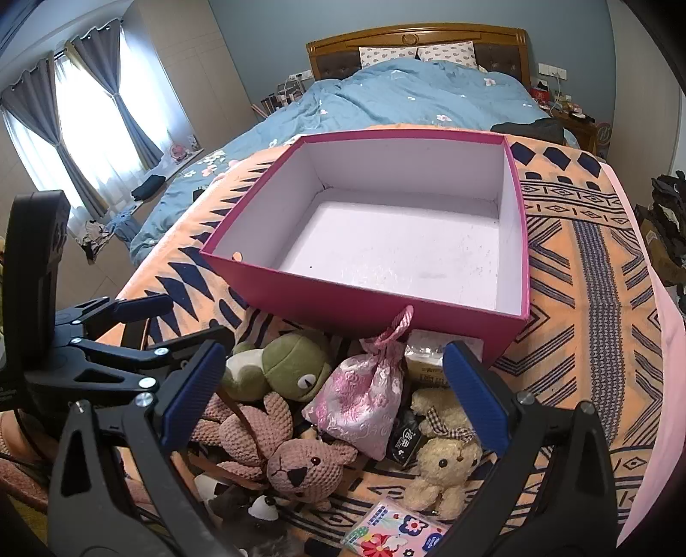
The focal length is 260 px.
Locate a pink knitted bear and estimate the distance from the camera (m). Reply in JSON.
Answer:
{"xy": [299, 467], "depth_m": 0.150}

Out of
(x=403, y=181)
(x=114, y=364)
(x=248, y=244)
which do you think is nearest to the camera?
(x=114, y=364)

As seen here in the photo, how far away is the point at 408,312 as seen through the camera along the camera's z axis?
169mm

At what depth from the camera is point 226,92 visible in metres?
2.099

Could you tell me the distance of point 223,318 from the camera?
328mm

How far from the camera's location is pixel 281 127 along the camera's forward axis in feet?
3.616

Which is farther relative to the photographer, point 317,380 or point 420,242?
point 420,242

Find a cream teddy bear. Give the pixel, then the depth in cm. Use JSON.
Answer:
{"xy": [446, 467], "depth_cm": 13.9}

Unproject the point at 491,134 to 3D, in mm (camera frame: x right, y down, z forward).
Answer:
(190, -161, 242)

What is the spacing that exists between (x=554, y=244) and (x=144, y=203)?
7.922 ft

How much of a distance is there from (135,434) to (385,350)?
0.572 ft

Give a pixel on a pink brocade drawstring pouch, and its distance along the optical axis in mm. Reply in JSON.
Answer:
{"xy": [365, 398], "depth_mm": 180}

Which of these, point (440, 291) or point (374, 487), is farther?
point (440, 291)

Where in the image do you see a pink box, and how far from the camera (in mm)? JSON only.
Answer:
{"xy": [343, 306], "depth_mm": 208}

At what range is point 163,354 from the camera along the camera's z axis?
99mm

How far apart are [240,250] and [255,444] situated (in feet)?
0.688

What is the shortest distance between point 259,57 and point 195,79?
66.5 centimetres

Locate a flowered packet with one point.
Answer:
(395, 535)

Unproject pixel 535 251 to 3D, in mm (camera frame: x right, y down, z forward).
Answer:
(250, -22, 255)

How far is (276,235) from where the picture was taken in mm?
351

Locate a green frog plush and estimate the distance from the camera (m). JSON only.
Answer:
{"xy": [287, 364], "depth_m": 0.204}

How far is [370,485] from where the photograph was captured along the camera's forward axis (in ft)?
0.548

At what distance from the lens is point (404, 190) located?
1.235 feet
